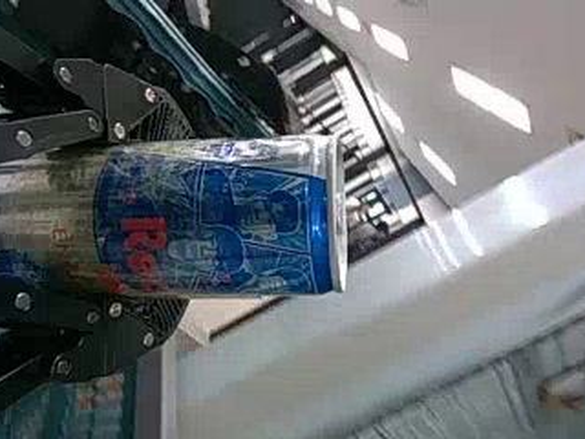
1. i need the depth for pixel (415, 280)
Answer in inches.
7.9 inches
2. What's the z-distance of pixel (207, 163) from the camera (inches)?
4.8 inches
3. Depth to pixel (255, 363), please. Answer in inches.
8.7 inches
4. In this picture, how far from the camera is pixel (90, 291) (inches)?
5.5 inches
